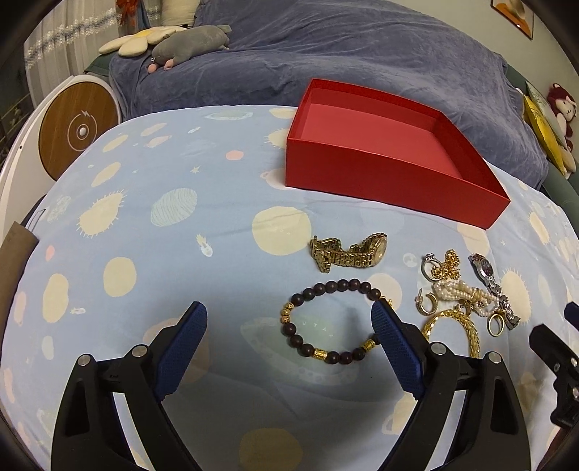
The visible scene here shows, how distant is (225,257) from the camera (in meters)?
0.156

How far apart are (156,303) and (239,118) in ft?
0.913

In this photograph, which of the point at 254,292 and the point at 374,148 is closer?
the point at 254,292

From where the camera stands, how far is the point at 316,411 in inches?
3.91

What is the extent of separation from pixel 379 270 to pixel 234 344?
0.368 ft

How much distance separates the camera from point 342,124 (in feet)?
0.954

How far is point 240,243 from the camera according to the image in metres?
0.163

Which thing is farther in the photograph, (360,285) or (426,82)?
(426,82)

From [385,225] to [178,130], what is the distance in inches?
12.07

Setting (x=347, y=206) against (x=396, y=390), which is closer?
(x=396, y=390)

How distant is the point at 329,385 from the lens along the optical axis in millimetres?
109

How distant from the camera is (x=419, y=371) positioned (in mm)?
61

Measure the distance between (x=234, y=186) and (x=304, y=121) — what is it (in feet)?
0.507

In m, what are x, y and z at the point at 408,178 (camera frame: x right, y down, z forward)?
(0.100, -0.056, 0.167)

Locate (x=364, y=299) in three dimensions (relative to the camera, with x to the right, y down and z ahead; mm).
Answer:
(49, 37, 142)

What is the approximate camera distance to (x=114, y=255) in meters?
0.150

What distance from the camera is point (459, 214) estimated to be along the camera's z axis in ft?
0.601

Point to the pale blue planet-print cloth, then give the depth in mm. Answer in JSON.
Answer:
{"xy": [145, 254], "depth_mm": 153}
